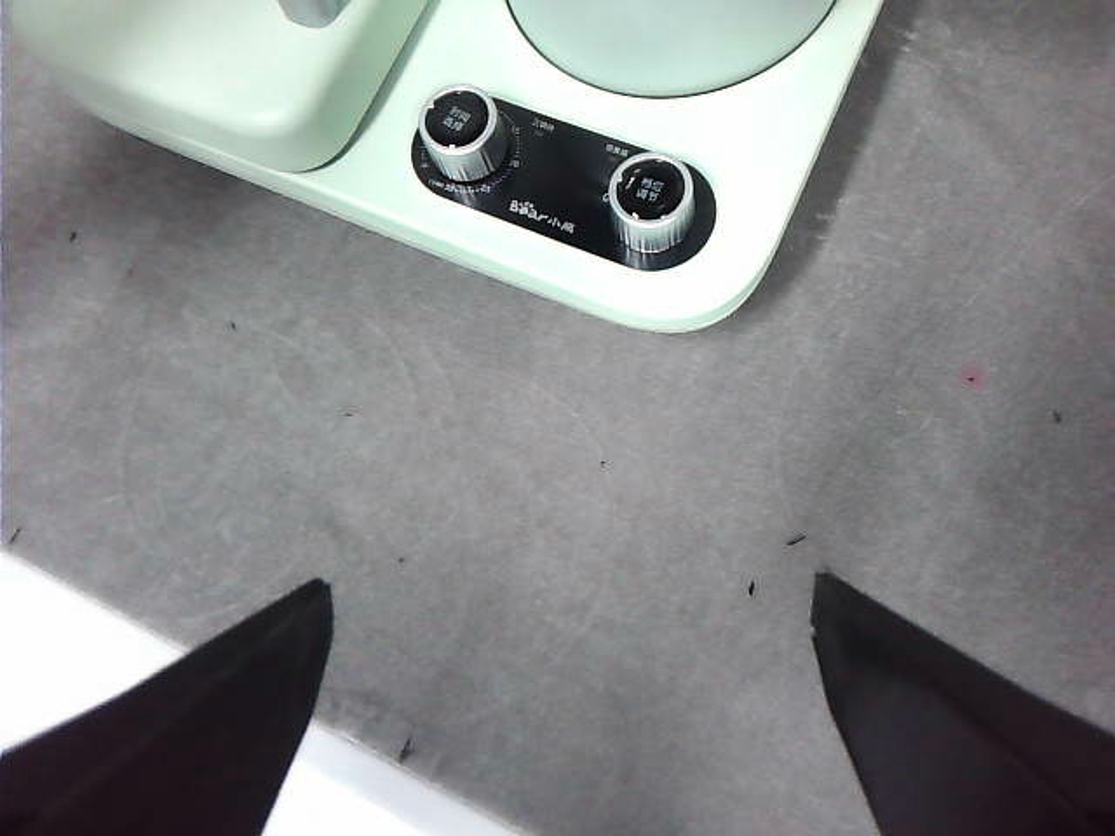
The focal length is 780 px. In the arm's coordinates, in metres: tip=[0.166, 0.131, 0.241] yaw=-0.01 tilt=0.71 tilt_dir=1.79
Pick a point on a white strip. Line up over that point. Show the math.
White strip: pixel (67, 659)
Where the gripper would land: (668, 648)
Offset right in the picture ≈ -0.276 m
Offset up in the picture ≈ -0.007 m
Picture right, in the arm's axes = (cos(yaw), sin(yaw)) = (cos(-0.01), sin(-0.01)) = (1.000, -0.010)
Picture up, in the arm's axes = (-sin(yaw), cos(yaw)) = (0.010, 1.000)
Move = offset right * picture right + offset up * picture up = -0.276 * (1.000, -0.010) + (-0.007) * (0.010, 1.000) = (-0.276, -0.004) m
Target = tip + move = (0.166, 0.131) + (-0.276, -0.004) = (-0.110, 0.127) m
Distance to move = sqrt((-0.276)^2 + (-0.004)^2) = 0.276 m
Lined up before the move (within 0.02 m)? 0.276 >= 0.02, so no
